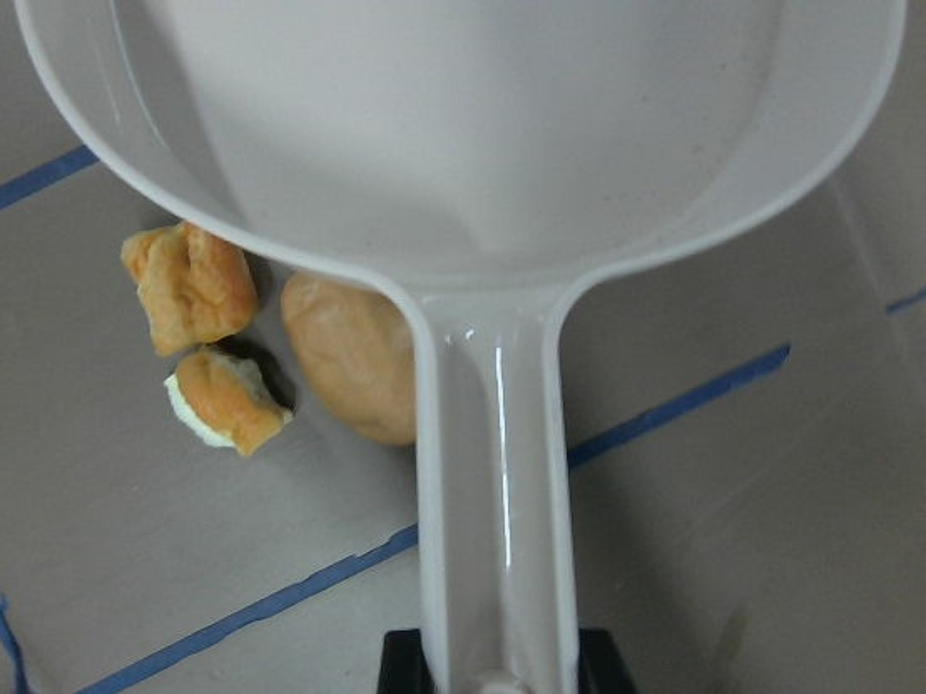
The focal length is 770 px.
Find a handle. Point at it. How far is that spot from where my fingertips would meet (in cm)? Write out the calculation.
Where the fingertips would meet: pixel (495, 682), depth ≈ 16.0 cm
Handle: pixel (495, 535), depth ≈ 15.9 cm
Ahead = object depth - fingertip depth = 15.9 - 16.0 = -0.1 cm
Right of the fingertips ≈ 0.0 cm
Down from the fingertips ≈ -3.0 cm
Straight-line distance = √(ahead² + right² + down²) = √((-0.1)² + 0.0² + (-3.0)²) = 3.0 cm
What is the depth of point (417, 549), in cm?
39.8
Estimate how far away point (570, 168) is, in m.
0.227
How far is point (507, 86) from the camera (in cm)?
22.6
